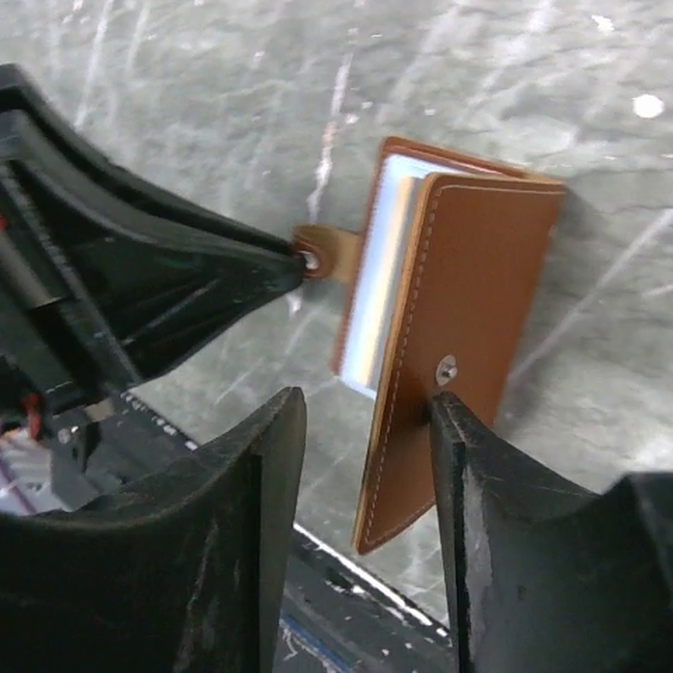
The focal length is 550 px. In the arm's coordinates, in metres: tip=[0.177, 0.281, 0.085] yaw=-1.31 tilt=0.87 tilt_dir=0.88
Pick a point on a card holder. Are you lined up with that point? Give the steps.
Card holder: at (449, 251)
Spot straight below the gripper: (491, 343)
Offset right in the image ≈ 0.018 m, after correcting for the viewing angle (in raw pixels, the point is left of the landing spot)
Offset up in the image ≈ 0.040 m
Image right, in the arm's axes = (cos(yaw), sin(yaw)) = (cos(-1.31), sin(-1.31)) = (0.258, -0.966)
Image up, in the arm's axes = (-sin(yaw), cos(yaw)) = (0.966, 0.258)
Move = offset right × image right + offset up × image up = 0.018 × (0.258, -0.966) + 0.040 × (0.966, 0.258) = (0.043, -0.007) m
Goal = tip + move = (0.177, 0.281) + (0.043, -0.007) = (0.220, 0.274) m
Length of the move = √(0.043² + (-0.007)²) = 0.044 m
Lined up (within 0.02 m)? 0.044 ≥ 0.02, so no
